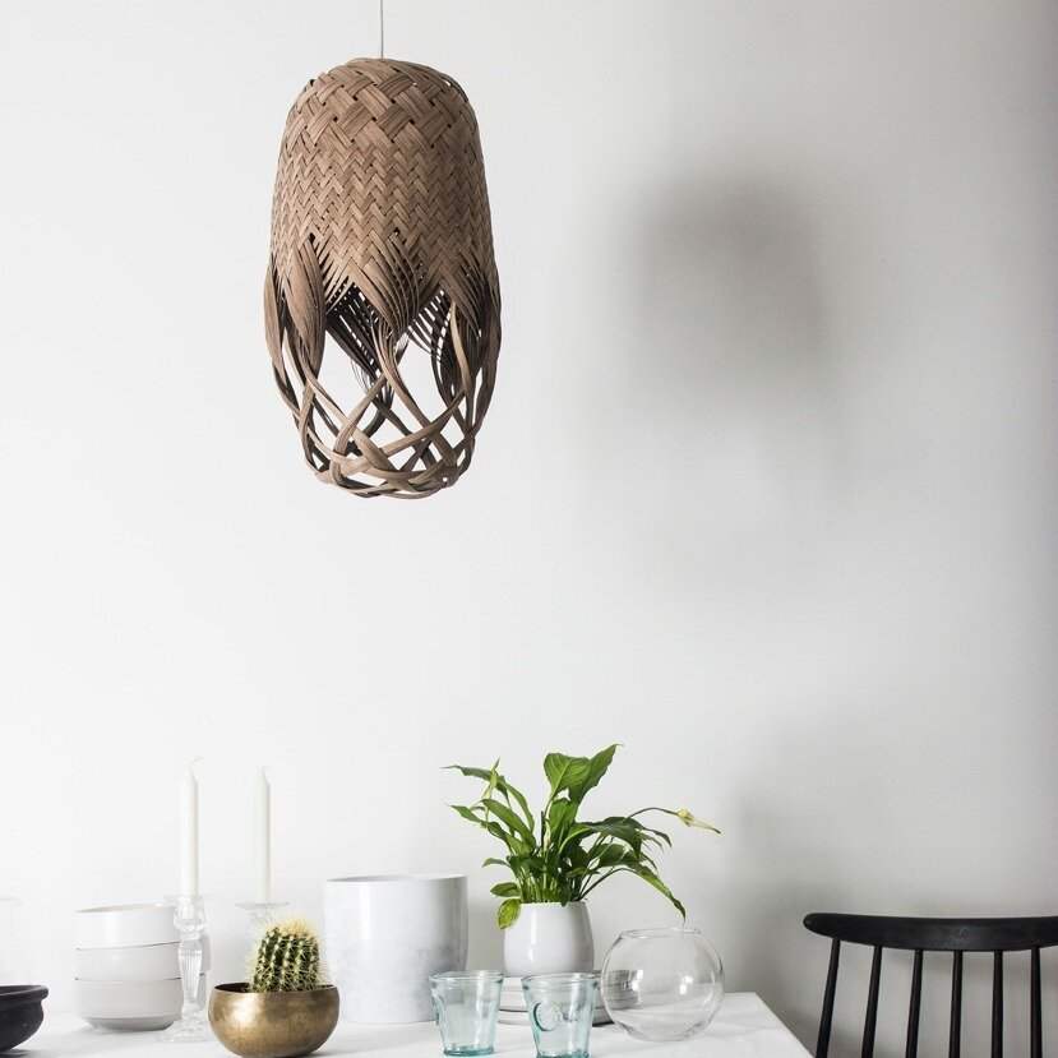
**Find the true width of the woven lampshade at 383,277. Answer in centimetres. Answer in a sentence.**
The true width of the woven lampshade at 383,277 is 28.0 cm.

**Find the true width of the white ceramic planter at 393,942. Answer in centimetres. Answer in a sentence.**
The true width of the white ceramic planter at 393,942 is 20.0 cm.

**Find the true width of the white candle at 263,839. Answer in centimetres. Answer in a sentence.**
The true width of the white candle at 263,839 is 2.2 cm.

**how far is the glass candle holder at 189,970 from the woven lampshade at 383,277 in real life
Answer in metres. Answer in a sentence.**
Measured in 3D, the distance from the woven lampshade at 383,277 to the glass candle holder at 189,970 is 0.916 m.

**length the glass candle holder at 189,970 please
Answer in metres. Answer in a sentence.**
The span of the glass candle holder at 189,970 along its longest direction is 0.186 m.

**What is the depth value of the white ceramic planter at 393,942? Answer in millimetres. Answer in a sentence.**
The distance between the lens and the white ceramic planter at 393,942 is 2355 mm.

